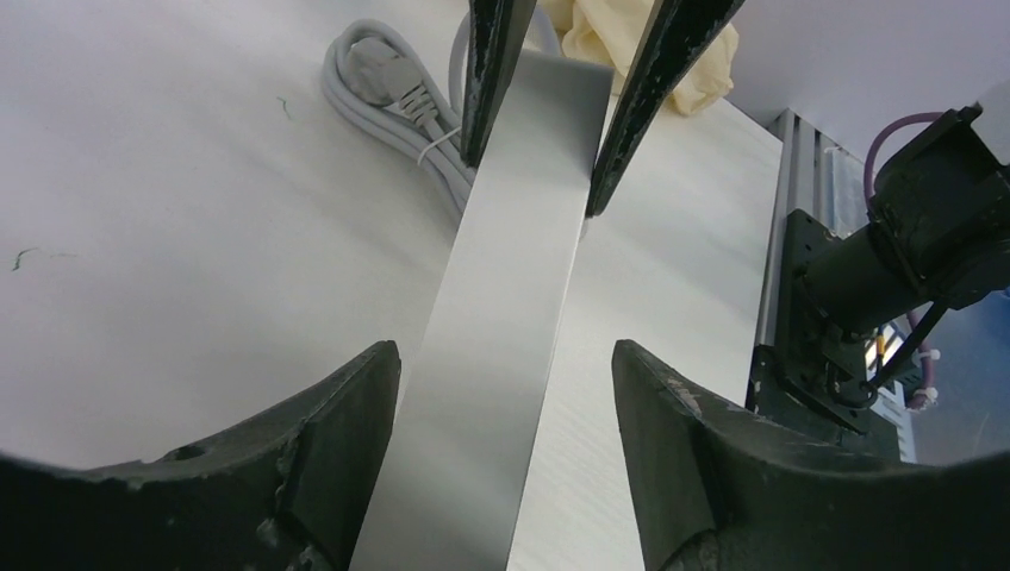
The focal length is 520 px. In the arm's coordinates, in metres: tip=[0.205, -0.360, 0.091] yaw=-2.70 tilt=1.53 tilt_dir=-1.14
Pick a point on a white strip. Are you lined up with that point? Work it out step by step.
White strip: at (443, 508)
Spot straight below the gripper: (506, 351)
Gap right in the picture ≈ -0.019 m
Gap up in the picture ≈ -0.049 m
Picture right, in the arm's axes = (cos(yaw), sin(yaw)) = (cos(-2.70), sin(-2.70)) = (-0.904, -0.427)
Picture up, in the arm's axes = (-sin(yaw), cos(yaw)) = (0.427, -0.904)
Move = gap right × picture right + gap up × picture up = -0.019 × (-0.904, -0.427) + (-0.049) × (0.427, -0.904) = (-0.004, 0.052) m
New position = tip + move = (0.205, -0.360) + (-0.004, 0.052) = (0.201, -0.308) m
Length of the move = √((-0.004)² + 0.052²) = 0.052 m
Lined up (within 0.02 m)? 0.052 ≥ 0.02, so no
